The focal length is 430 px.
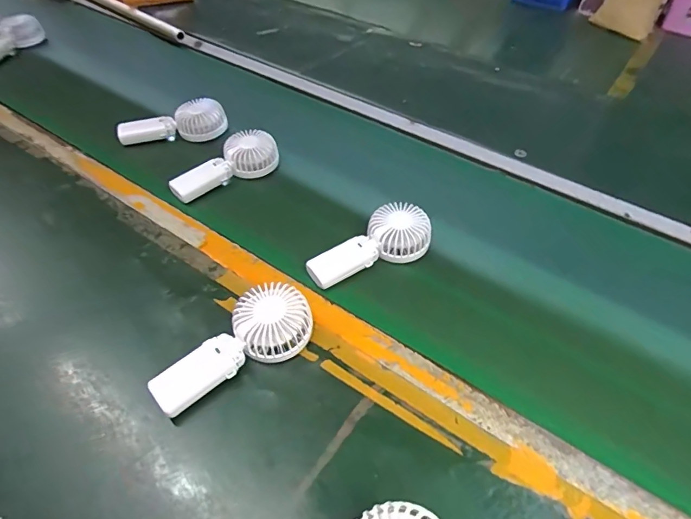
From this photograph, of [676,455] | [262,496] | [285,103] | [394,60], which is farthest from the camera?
[394,60]

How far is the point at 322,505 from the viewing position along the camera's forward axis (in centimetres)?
39.0

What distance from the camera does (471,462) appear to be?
424 mm

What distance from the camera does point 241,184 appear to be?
0.71m

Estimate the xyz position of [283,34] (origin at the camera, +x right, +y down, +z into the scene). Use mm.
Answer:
(-156, -570, 1102)

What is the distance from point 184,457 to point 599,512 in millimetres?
389

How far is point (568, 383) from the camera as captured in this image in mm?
519

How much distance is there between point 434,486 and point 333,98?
2.369 ft

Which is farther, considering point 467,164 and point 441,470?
point 467,164

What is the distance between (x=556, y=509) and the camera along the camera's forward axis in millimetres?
398

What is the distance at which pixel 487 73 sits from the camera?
102.4cm

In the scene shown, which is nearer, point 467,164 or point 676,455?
point 676,455

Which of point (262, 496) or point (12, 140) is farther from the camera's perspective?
point (12, 140)

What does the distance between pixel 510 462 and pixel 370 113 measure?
664mm

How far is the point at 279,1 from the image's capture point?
1.21 metres

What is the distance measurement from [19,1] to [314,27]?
72.5cm

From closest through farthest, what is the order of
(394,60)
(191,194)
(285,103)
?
1. (191,194)
2. (285,103)
3. (394,60)

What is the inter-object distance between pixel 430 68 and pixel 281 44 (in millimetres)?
366

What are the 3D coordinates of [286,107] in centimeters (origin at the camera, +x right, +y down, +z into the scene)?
(-11.9, -30.6, 87.8)

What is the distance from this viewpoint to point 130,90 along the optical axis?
0.97 m

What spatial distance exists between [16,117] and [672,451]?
3.443 feet

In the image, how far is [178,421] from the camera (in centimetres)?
44.0

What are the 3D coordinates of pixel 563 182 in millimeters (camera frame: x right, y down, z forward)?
(364, -128, 724)
